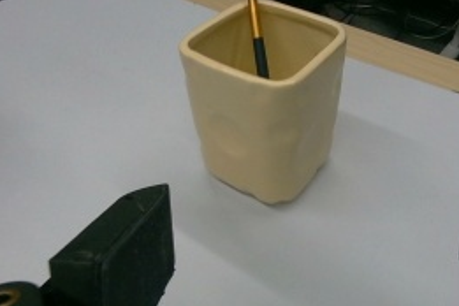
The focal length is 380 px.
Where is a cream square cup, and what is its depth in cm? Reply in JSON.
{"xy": [264, 118], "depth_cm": 21.1}
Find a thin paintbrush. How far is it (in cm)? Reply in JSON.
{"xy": [261, 53], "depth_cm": 25.9}
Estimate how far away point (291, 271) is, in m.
0.249
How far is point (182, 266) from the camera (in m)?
0.251
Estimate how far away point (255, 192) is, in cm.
26.8
